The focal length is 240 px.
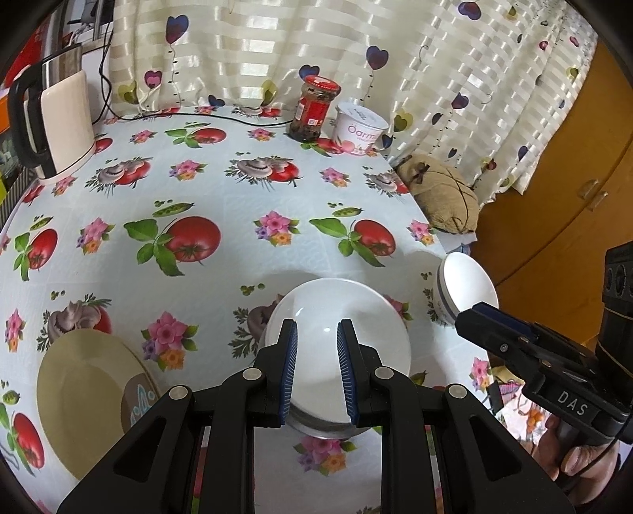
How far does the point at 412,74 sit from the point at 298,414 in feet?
2.03

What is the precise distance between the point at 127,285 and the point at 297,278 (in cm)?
19.2

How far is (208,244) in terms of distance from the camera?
0.848 ft

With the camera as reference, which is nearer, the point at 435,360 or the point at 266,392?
the point at 266,392

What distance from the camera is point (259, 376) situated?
7.7 centimetres

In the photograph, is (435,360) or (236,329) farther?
(435,360)

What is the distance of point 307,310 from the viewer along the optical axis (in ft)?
0.60

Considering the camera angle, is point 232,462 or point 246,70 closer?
point 232,462

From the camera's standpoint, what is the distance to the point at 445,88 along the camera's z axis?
0.44m

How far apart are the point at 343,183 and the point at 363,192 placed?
37 millimetres

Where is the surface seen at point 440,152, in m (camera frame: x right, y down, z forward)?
(0.453, -0.407, 0.726)

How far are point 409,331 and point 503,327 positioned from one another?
6.64 inches

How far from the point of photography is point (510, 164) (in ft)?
1.97

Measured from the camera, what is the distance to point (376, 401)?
0.07 meters

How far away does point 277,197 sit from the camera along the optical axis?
13.12 inches

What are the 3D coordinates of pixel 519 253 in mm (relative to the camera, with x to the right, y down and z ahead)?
(809, -50, 712)

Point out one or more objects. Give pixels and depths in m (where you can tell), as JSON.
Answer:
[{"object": "electric kettle", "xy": [59, 123]}, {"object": "steel bowl", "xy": [321, 429], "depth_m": 0.147}, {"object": "red-lidded jar", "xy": [313, 111], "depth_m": 0.389}, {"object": "yellow plate", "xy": [87, 392]}, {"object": "yoghurt tub", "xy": [358, 131], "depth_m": 0.426}, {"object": "white bowl", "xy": [356, 308], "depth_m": 0.195}]

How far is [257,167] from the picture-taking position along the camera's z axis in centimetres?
36.2
